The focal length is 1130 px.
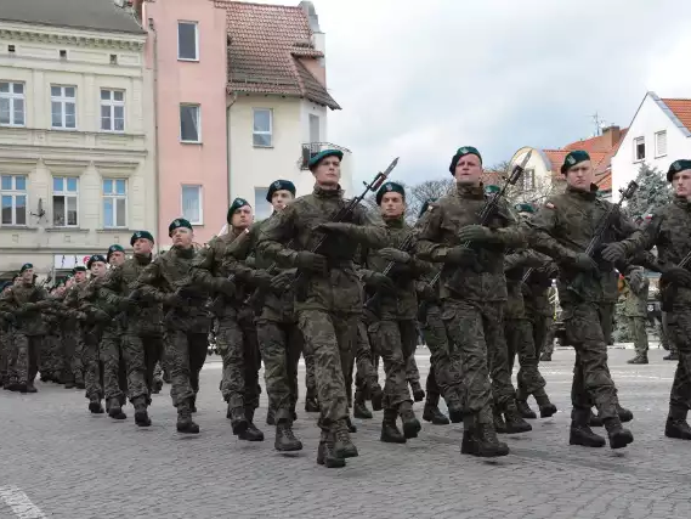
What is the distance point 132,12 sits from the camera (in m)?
44.0

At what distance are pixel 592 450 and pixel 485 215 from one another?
2.04 metres

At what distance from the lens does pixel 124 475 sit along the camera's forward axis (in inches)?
338

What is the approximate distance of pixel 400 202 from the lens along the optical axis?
37.9ft

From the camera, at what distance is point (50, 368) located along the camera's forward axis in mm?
21690

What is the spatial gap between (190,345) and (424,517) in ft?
18.4

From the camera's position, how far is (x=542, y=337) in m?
12.2

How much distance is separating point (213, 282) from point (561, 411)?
4.12 m

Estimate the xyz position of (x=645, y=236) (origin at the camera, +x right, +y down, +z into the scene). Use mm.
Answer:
(2497, -192, 9407)

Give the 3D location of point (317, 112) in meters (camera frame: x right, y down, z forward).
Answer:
(-1.14, -6.01, 46.29)

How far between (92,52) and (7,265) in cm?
836

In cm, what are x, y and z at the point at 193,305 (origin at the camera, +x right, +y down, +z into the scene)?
(-154, 47, 1152)

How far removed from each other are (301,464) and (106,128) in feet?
114

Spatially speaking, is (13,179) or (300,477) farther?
(13,179)

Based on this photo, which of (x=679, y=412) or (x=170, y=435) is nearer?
(x=679, y=412)

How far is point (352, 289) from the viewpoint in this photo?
8906 mm

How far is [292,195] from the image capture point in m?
10.7

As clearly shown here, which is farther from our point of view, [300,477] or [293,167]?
[293,167]

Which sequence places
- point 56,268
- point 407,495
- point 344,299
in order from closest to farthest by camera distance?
1. point 407,495
2. point 344,299
3. point 56,268

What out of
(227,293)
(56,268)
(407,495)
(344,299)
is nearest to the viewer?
(407,495)

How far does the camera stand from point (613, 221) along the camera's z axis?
922 centimetres

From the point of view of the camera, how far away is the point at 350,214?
8.93m

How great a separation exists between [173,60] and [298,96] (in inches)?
199
